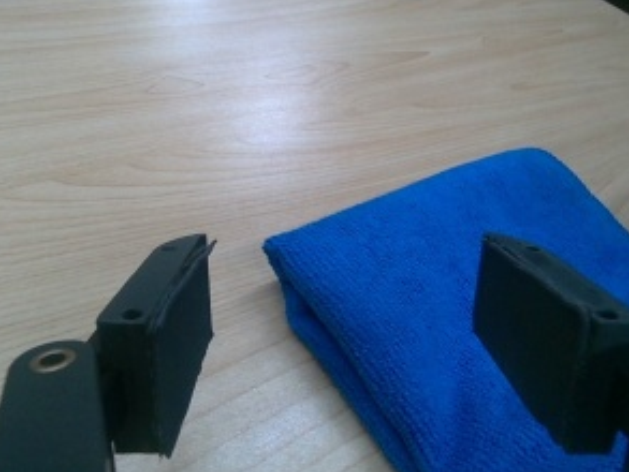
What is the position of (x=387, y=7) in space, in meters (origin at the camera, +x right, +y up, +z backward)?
(0.057, 0.181, -0.373)

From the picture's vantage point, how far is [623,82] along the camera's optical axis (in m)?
0.377

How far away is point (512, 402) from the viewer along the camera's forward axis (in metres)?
0.145

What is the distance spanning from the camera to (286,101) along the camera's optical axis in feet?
0.840

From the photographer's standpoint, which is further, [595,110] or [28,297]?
[595,110]

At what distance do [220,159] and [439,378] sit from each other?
0.134m

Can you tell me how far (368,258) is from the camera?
159mm

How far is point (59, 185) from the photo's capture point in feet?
0.601

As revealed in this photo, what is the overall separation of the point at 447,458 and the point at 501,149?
19.5 cm

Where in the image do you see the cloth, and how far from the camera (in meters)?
(439, 295), 0.163 meters

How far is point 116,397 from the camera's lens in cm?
6.5

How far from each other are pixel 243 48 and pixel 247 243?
0.506 ft

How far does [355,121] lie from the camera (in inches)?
10.21

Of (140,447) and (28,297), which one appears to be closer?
(140,447)

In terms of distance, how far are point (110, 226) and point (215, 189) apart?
0.046 metres

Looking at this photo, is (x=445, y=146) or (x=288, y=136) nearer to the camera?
(x=288, y=136)

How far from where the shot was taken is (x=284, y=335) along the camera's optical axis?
0.163 m

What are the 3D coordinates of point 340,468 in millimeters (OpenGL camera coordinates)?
(8, -70, -139)
